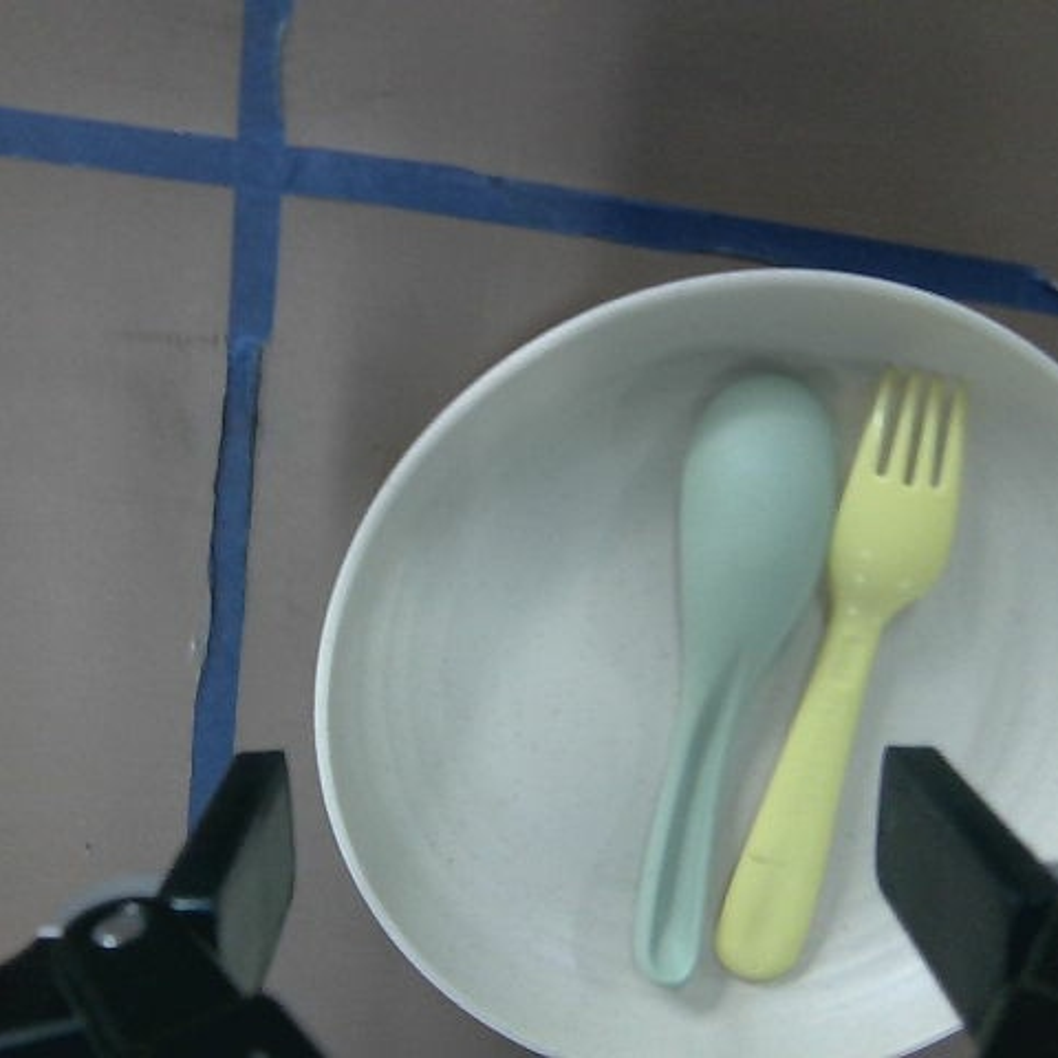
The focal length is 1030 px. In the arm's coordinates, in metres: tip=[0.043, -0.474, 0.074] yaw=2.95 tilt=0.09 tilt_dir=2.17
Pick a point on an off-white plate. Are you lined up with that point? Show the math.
Off-white plate: at (499, 677)
Spot straight below the gripper: (540, 582)
Offset right in the picture ≈ -0.011 m
Offset up in the picture ≈ -0.024 m
Picture right, in the arm's axes = (cos(yaw), sin(yaw)) = (cos(2.95), sin(2.95)) = (-0.982, 0.190)
Picture up, in the arm's axes = (-sin(yaw), cos(yaw)) = (-0.190, -0.982)
Move = offset right * picture right + offset up * picture up = -0.011 * (-0.982, 0.190) + (-0.024) * (-0.190, -0.982) = (0.015, 0.021) m
New position = tip + move = (0.043, -0.474) + (0.015, 0.021) = (0.058, -0.453) m
Distance to move = sqrt(0.015^2 + 0.021^2) = 0.026 m
Lined up (within 0.02 m)? 0.026 >= 0.02, so no
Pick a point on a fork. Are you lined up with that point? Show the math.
Fork: at (895, 523)
Spot straight below the gripper: (540, 582)
Offset right in the picture ≈ 0.078 m
Offset up in the picture ≈ 0.018 m
Picture right, in the arm's axes = (cos(yaw), sin(yaw)) = (cos(2.95), sin(2.95)) = (-0.982, 0.190)
Picture up, in the arm's axes = (-sin(yaw), cos(yaw)) = (-0.190, -0.982)
Move = offset right * picture right + offset up * picture up = 0.078 * (-0.982, 0.190) + 0.018 * (-0.190, -0.982) = (-0.080, -0.003) m
New position = tip + move = (0.043, -0.474) + (-0.080, -0.003) = (-0.037, -0.477) m
Distance to move = sqrt((-0.080)^2 + (-0.003)^2) = 0.080 m
Lined up (within 0.02 m)? 0.080 >= 0.02, so no
